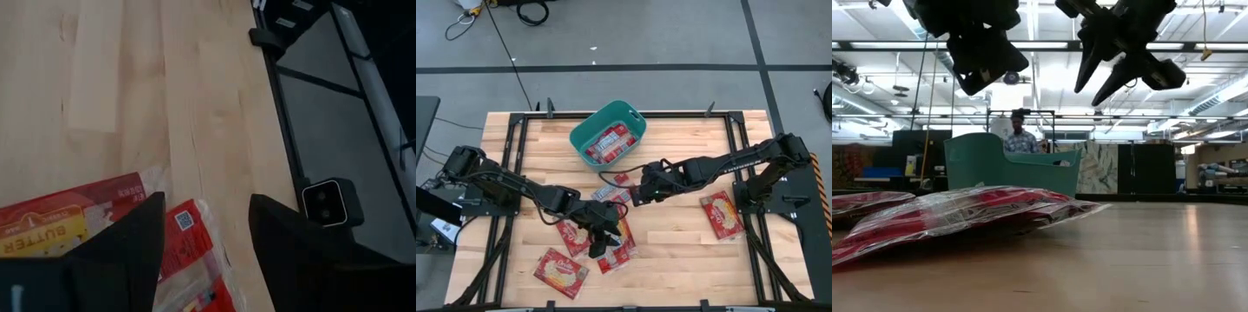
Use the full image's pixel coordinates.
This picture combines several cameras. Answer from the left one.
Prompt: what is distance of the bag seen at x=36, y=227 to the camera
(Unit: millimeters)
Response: 166 millimeters

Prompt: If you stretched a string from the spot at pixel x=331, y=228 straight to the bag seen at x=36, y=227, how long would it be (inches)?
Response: 10.0 inches

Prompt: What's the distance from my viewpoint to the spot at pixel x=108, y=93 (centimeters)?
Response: 25.7 centimeters

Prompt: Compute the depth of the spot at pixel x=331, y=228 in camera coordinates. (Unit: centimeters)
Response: 28.0 centimeters

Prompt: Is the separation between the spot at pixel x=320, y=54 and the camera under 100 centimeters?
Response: no

